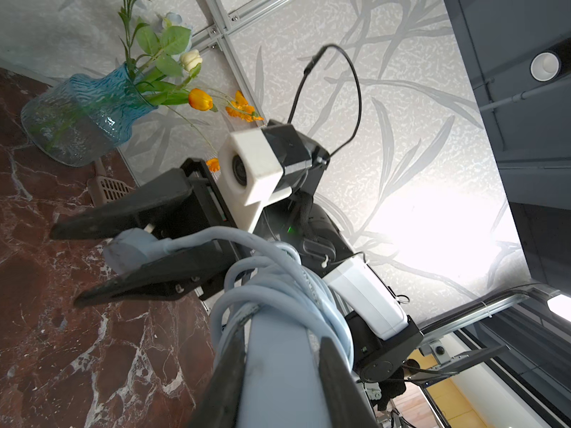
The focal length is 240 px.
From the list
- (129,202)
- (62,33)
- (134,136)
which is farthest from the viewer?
(134,136)

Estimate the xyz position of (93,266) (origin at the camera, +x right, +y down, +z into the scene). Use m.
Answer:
(-0.337, 0.087, 0.418)

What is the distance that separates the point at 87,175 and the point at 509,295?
1.186 m

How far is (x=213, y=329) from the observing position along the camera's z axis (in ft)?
0.398

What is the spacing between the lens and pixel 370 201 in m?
0.743

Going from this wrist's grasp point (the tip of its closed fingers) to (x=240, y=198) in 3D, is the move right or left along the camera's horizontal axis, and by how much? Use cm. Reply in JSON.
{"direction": "left", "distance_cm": 2.9}

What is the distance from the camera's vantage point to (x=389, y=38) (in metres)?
0.670

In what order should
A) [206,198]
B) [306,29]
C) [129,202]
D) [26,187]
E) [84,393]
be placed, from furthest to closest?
[306,29] > [26,187] > [84,393] > [206,198] > [129,202]

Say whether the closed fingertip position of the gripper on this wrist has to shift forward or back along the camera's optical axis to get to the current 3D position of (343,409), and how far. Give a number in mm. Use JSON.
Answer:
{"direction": "back", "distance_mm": 33}

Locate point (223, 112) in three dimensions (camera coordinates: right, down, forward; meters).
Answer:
(-0.181, -0.278, 0.700)

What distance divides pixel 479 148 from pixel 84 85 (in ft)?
3.190

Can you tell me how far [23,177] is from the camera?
0.369m

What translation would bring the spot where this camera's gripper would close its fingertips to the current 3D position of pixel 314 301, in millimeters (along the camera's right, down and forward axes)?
(13, -15, 8)

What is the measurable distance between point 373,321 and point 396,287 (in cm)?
48.4

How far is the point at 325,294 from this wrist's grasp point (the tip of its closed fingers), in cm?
2.8

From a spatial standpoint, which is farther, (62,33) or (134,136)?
(134,136)

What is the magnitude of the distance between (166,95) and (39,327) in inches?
14.48

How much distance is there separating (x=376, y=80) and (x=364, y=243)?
1.486 feet

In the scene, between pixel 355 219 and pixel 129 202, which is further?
pixel 355 219

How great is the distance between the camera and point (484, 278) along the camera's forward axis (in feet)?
2.560

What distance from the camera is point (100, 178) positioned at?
19.16 inches

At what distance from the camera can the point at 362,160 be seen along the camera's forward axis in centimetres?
72.3

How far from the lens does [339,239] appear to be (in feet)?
0.940

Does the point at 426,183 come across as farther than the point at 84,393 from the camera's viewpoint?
Yes

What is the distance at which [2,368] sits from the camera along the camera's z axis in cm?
26.3

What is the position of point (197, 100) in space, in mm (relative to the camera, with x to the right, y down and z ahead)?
(-156, -189, 422)

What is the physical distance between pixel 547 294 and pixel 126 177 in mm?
1201
